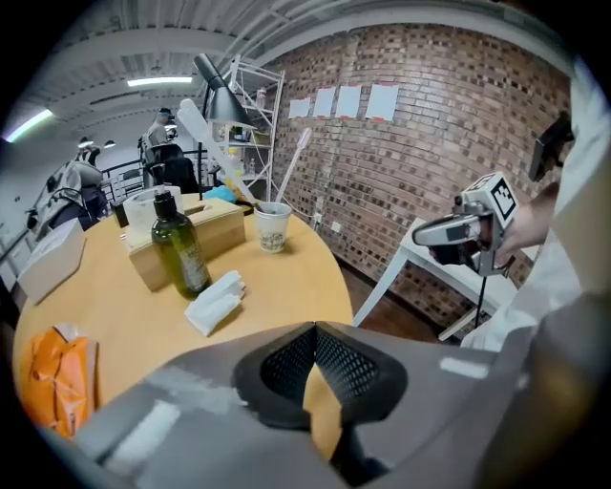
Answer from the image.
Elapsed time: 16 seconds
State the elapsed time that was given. The elapsed time is 16 seconds.
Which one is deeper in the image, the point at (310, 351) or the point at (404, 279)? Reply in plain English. Out of the point at (404, 279) and the point at (310, 351), the one further from the camera is the point at (404, 279).
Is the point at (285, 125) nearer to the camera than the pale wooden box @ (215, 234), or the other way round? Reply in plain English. In the comparison between the pale wooden box @ (215, 234) and the point at (285, 125), the closer to the camera is the pale wooden box @ (215, 234).
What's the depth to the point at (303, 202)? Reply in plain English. The estimated depth of the point at (303, 202) from the camera is 1.614 meters.
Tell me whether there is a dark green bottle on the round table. Yes, there is.
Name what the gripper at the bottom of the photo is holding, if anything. Nothing
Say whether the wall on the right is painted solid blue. No, the wall on the right is made of brick.
